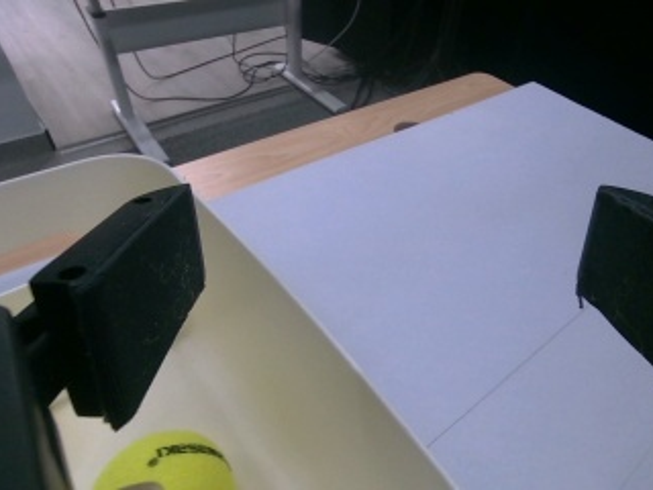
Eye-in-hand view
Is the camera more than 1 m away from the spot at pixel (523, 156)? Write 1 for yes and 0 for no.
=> 0
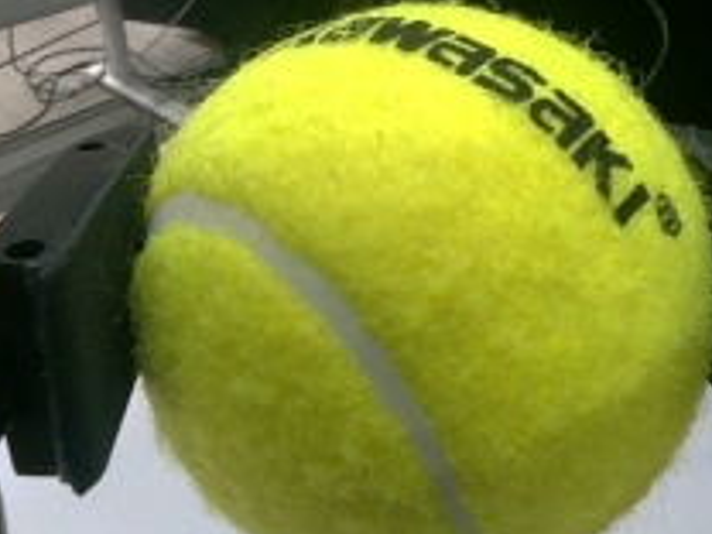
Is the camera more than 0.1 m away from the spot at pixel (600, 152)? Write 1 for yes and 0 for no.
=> 0
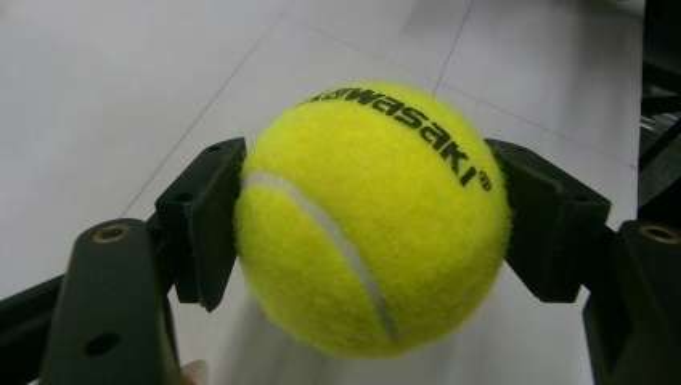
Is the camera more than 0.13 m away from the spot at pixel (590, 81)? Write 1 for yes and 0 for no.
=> 1
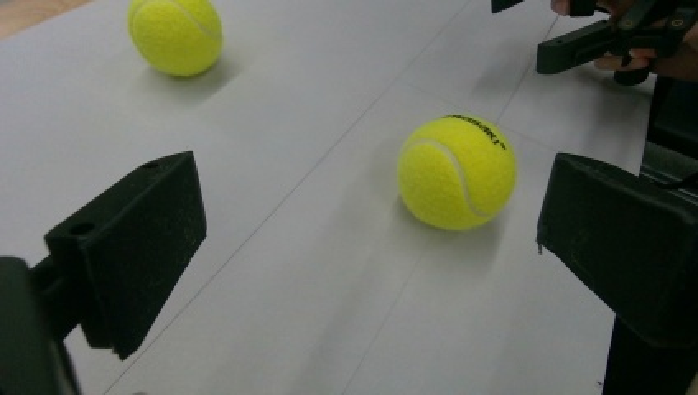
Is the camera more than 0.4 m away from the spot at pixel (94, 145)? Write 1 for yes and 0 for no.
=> 0
